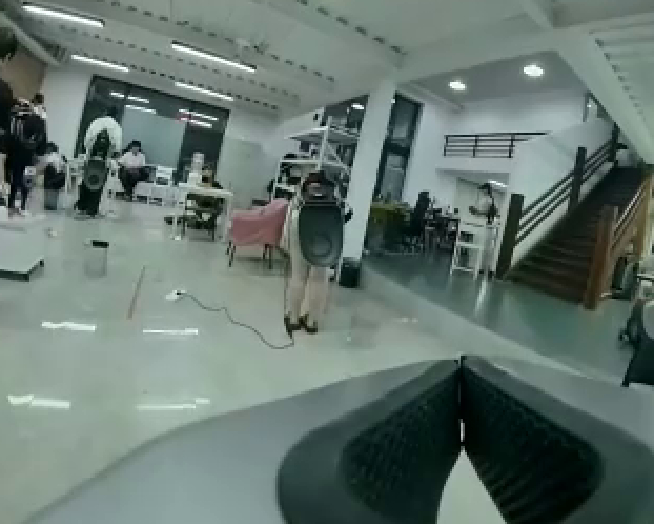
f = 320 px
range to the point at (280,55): 4.108 m.
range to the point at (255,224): 4.001 m.
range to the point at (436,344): 2.590 m.
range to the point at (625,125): 2.252 m.
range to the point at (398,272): 3.760 m.
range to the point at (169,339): 2.174 m.
